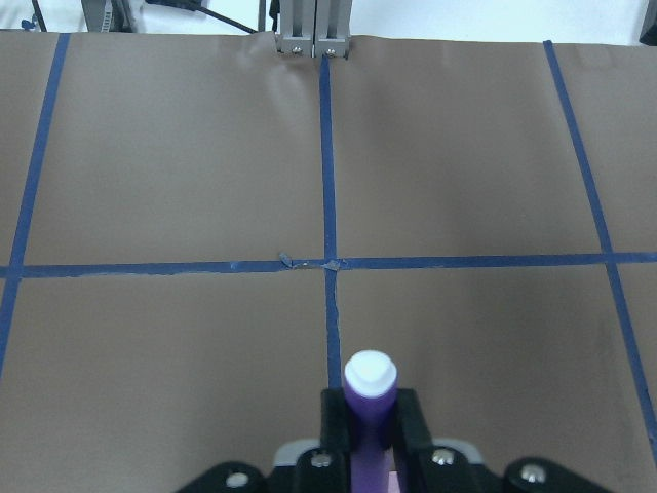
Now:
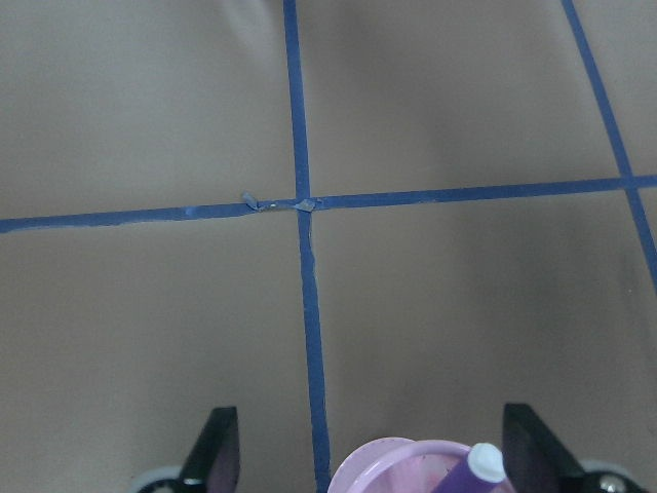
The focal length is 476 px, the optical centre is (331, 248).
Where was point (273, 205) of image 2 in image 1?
[305, 264]
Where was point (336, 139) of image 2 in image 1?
[360, 207]
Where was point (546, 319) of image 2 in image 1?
[534, 375]
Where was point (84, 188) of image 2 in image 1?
[144, 241]
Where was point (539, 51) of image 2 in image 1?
[537, 138]
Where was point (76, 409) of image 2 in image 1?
[133, 434]
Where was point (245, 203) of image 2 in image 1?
[281, 261]
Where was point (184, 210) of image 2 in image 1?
[229, 264]
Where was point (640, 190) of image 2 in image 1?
[618, 265]
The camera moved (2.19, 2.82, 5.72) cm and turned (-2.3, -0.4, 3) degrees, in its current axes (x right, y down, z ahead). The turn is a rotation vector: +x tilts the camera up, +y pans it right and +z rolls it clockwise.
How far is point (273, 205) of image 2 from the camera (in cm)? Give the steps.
Same point in image 1: (305, 264)
Lens distortion: small
Corrected for the turn = (305, 264) rotated by (2.3, 0.4, -3) degrees = (309, 246)
Shift in y = 246 - 205 = 41 px
Pixels from centre = 246 - 248 = -2 px
Depth = (focal length × move down - pixels from centre × move ahead) / shift = (476 × 2.82 - (-2) × 5.72) / 41 = (1342.32 - (-11.44)) / 41 = 1353.76 / 41 = 33.0 cm
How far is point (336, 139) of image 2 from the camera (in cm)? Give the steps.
Same point in image 1: (360, 207)
Lens distortion: small
Corrected for the turn = (360, 207) rotated by (2.3, 0.4, -3) degrees = (361, 186)
Shift in y = 186 - 139 = 47 px
Pixels from centre = 186 - 248 = -62 px
Depth = (focal length × move down - pixels from centre × move ahead) / shift = (476 × 2.82 - (-62) × 5.72) / 47 = (1342.32 - (-354.64)) / 47 = 1696.96 / 47 = 36.1 cm
